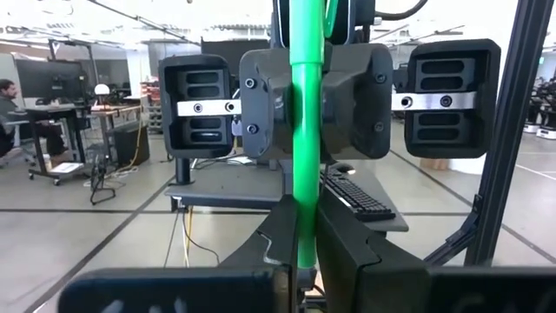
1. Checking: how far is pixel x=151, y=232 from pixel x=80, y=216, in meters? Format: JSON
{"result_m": 0.87}
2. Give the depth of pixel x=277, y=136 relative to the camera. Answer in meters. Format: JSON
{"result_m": 0.10}
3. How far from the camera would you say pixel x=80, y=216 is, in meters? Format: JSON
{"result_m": 2.73}
